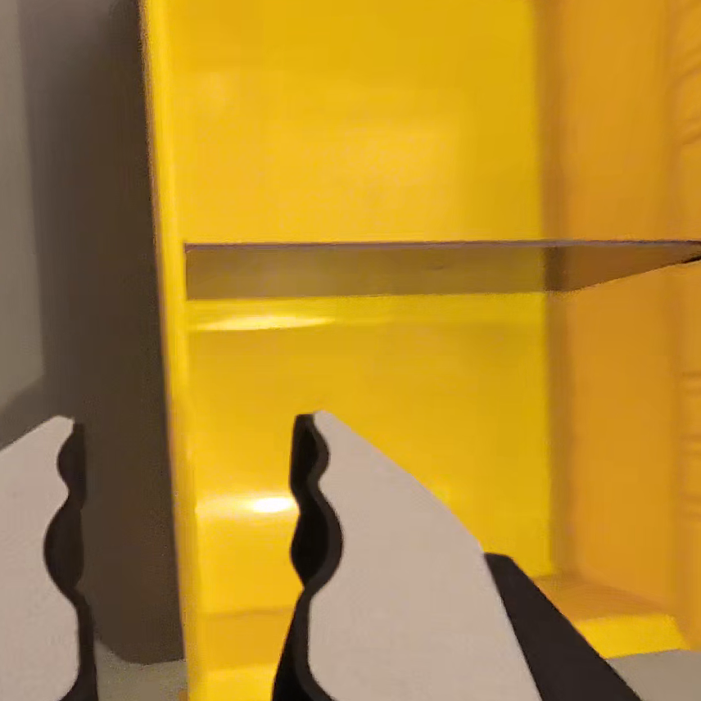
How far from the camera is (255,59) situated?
28.7 cm

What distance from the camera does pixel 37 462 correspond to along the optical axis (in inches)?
3.89

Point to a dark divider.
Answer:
(433, 268)

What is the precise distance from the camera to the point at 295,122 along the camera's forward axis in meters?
0.291

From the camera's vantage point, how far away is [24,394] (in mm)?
233

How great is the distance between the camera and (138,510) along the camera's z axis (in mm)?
245

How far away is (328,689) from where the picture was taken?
68 mm

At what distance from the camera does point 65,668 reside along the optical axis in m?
0.063

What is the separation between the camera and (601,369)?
1.045ft

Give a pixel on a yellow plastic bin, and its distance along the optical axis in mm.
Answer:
(356, 157), 300 mm
